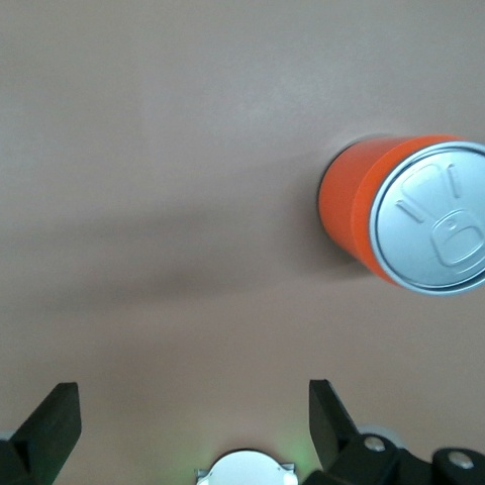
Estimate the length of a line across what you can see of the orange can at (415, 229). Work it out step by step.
Real size ≈ 16.3 cm
Edges: (399, 284), (445, 135)
Size in the image = √((445 − 399)² + (284 − 135)²) = 156 px
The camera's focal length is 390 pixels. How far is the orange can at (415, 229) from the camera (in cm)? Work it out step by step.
Depth = focal length × real size / size in the image = 390 × 16.3 / 156 = 40.8 cm
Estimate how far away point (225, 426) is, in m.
0.704
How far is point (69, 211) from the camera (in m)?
0.620
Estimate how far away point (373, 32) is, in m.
0.547
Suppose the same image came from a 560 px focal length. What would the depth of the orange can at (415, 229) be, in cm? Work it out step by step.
Depth = focal length × real size / size in the image = 560 × 16.3 / 156 = 58.5 cm
